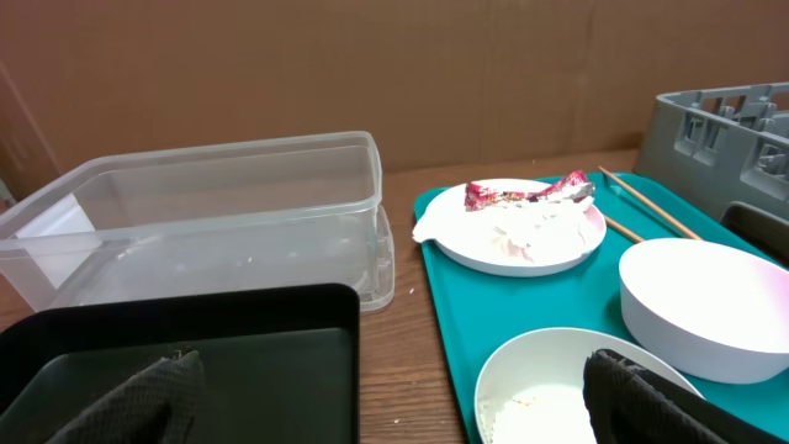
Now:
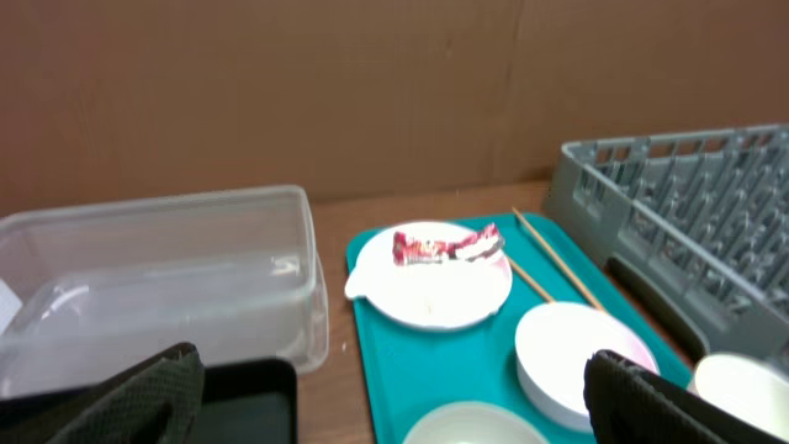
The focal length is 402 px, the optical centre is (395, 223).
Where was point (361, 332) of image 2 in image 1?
[431, 275]
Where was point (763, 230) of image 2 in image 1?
out of view
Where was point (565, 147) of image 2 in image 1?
[661, 97]
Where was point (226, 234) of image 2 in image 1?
[291, 185]
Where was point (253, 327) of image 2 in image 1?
[314, 243]
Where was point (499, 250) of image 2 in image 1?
[589, 198]
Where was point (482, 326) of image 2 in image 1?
[573, 273]
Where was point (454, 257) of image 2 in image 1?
[535, 201]
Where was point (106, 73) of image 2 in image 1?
[189, 36]
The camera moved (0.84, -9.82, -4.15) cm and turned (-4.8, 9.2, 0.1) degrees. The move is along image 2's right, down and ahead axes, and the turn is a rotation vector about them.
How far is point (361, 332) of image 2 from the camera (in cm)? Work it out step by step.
In image 1: (431, 275)
Lens distortion: small
Without the rotation = (431, 275) rotated by (4.8, -9.2, -0.1) degrees = (366, 241)
Parallax in y = 241 - 332 = -91 px
Pixels from centre = 241 - 223 = 18 px
Depth = (focal length · move down - pixels from centre · move ahead) / parallax = (402 · (-9.82) - 18 · (-4.15)) / (-91) = (-3947.64 - (-74.7)) / (-91) = -3872.94 / (-91) = 42.6 cm
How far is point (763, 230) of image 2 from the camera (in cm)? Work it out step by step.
In image 1: out of view, so can't triangulate
Depth ≈ 56.3 cm
